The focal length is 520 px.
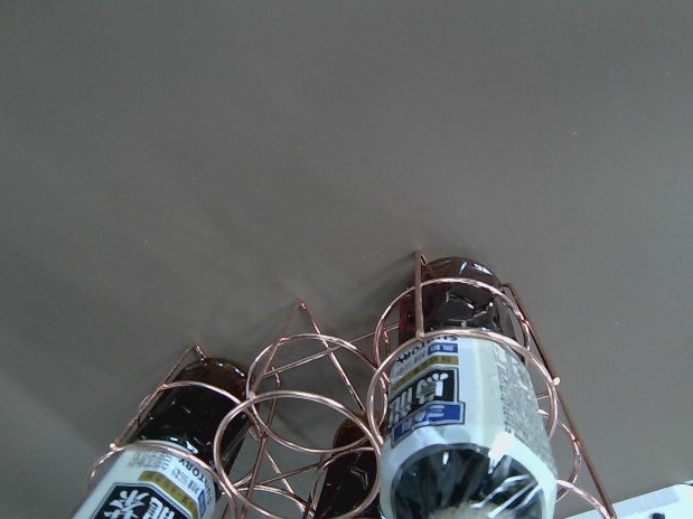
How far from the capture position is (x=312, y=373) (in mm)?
385

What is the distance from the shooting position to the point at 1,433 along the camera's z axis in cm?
43.2

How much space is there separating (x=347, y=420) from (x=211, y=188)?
0.204 m

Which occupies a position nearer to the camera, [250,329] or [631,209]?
[631,209]

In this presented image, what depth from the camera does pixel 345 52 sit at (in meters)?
0.272

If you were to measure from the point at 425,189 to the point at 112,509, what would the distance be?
230 mm

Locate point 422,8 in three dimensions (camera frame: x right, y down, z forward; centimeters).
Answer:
(3.8, -12.7, 26.0)

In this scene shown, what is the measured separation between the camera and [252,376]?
15.25 inches

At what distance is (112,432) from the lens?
42.6cm

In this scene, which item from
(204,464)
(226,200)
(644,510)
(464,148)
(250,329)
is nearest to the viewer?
(204,464)

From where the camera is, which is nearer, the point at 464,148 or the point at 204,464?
the point at 204,464

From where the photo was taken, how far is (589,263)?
1.085ft

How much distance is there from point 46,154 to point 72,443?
10.14 inches

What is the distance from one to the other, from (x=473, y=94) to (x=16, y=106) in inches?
10.10

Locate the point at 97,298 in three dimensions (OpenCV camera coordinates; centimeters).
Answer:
(-17.2, 2.7, 35.8)

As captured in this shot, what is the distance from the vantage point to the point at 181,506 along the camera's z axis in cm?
25.0

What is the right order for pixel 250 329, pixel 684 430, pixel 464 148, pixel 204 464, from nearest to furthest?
pixel 204 464 < pixel 464 148 < pixel 250 329 < pixel 684 430

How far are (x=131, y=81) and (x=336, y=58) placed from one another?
4.46 inches

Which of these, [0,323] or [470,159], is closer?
[470,159]

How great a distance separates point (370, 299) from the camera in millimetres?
351

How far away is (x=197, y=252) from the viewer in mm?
337

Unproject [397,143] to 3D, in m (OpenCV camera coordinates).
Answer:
(0.029, -0.066, 0.296)

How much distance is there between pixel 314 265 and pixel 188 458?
13.6 centimetres
